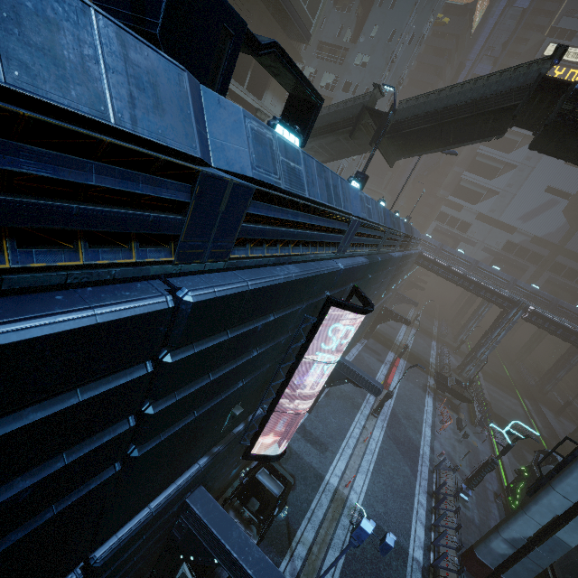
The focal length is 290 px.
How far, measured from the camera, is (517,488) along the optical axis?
20.7 m

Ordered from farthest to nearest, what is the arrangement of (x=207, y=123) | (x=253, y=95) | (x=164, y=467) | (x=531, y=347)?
1. (x=531, y=347)
2. (x=253, y=95)
3. (x=164, y=467)
4. (x=207, y=123)

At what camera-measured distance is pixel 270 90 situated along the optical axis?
28.9m

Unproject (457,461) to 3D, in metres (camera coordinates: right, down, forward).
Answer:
(13.06, 13.34, 22.41)

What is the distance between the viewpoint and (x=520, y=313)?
111 feet

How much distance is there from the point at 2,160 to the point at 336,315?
31.6ft

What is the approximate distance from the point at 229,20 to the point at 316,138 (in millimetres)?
13522

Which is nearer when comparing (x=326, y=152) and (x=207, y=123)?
(x=207, y=123)

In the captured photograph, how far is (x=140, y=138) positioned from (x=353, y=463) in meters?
20.3

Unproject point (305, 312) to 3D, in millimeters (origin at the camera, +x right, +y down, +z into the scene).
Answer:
(451, 622, 7801)

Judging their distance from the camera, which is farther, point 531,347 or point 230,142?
point 531,347

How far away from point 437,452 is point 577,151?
21141mm

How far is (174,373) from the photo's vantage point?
3.98 meters

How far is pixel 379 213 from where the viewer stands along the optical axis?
1216 centimetres

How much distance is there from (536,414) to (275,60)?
52.7 metres

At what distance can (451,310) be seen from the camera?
77.1 m

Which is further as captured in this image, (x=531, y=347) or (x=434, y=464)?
(x=531, y=347)

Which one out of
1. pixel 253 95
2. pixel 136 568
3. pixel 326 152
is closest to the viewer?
pixel 136 568

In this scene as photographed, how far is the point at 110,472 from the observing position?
4039 mm

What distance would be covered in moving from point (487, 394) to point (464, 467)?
65.8 feet

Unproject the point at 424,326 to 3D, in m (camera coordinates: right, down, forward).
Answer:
(24.79, 6.84, 52.72)

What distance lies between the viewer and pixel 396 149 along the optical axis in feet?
57.7

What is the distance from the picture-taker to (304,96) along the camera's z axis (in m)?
8.42
